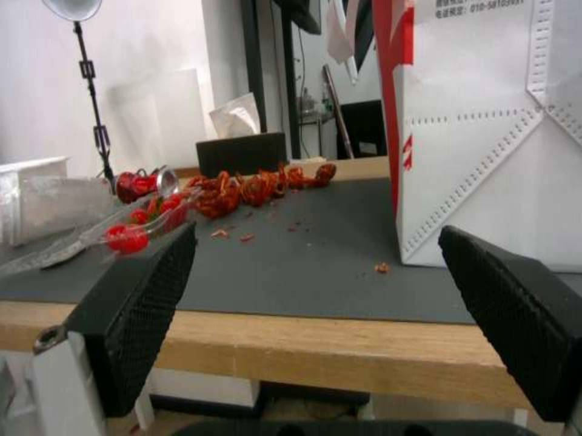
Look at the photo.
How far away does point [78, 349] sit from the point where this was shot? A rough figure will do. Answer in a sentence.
The distance between the lens and point [78, 349] is 7 centimetres.
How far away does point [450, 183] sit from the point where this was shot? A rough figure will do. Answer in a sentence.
The distance between the lens and point [450, 183] is 24 centimetres.
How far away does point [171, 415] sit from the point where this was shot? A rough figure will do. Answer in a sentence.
The distance between the lens and point [171, 415] is 121 centimetres.
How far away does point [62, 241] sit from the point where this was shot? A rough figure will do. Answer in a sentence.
The distance between the lens and point [62, 241] is 46 centimetres.
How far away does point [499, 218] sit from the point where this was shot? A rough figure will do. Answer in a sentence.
The distance between the lens and point [499, 218] is 23 centimetres.
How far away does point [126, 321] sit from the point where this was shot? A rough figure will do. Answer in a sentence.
The distance between the lens and point [126, 321] is 7 centimetres.
